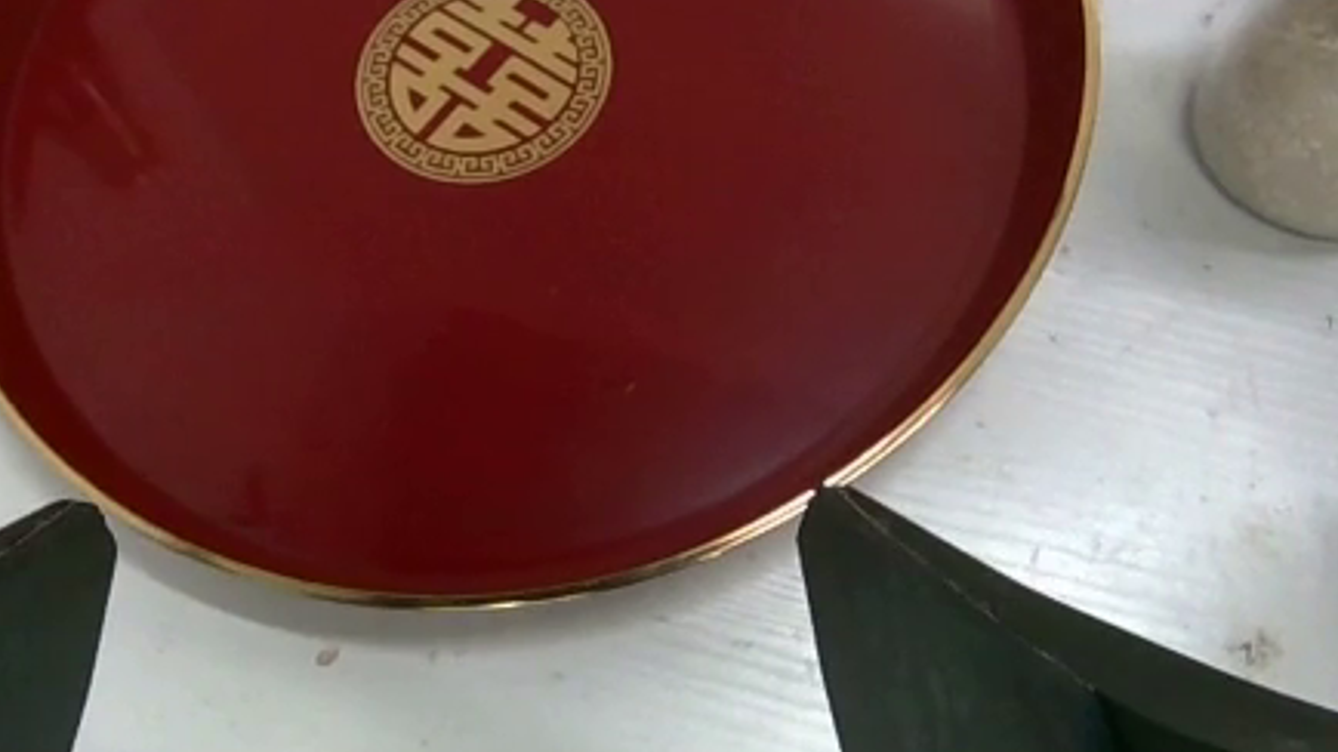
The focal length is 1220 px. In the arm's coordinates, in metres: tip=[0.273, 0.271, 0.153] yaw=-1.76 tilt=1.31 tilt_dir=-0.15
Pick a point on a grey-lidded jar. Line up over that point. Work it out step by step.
Grey-lidded jar: pixel (1333, 106)
Where the gripper would land: (574, 704)
Error right in the image ≈ 0.168 m
Error up in the image ≈ 0.106 m
Image right, in the arm's axes = (cos(yaw), sin(yaw)) = (cos(-1.76), sin(-1.76)) = (-0.188, -0.982)
Image up, in the arm's axes = (-sin(yaw), cos(yaw)) = (0.982, -0.188)
Move = error right × image right + error up × image up = 0.168 × (-0.188, -0.982) + 0.106 × (0.982, -0.188) = (0.073, -0.185) m
New position = tip + move = (0.273, 0.271) + (0.073, -0.185) = (0.346, 0.086) m
Distance to move = √(0.073² + (-0.185)²) = 0.199 m
Lined up already (within 0.02 m)? 0.199 ≥ 0.02, so no
